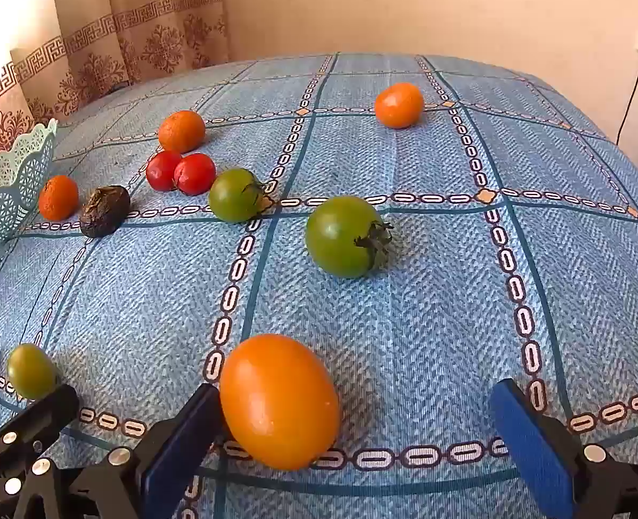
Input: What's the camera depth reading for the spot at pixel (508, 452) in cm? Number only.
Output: 8.3
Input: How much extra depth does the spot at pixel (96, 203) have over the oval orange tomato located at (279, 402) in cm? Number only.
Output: 9.7
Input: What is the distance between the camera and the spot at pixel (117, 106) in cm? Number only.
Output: 38.5
